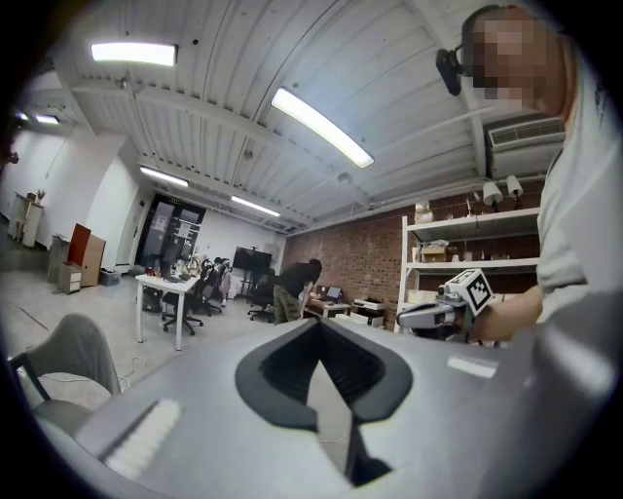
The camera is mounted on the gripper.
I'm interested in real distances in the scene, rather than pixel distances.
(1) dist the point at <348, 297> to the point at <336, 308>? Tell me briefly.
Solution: They're about 0.5 m apart.
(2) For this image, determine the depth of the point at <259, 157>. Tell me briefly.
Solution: I'd say 2.2 m.
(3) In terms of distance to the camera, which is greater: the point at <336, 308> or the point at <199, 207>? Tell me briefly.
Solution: Probably the point at <199, 207>.
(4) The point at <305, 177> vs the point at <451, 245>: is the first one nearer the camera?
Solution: No.
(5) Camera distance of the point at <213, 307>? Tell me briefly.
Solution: 2.7 m, roughly.
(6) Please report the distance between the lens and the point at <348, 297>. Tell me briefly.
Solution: The depth is 2.8 m.
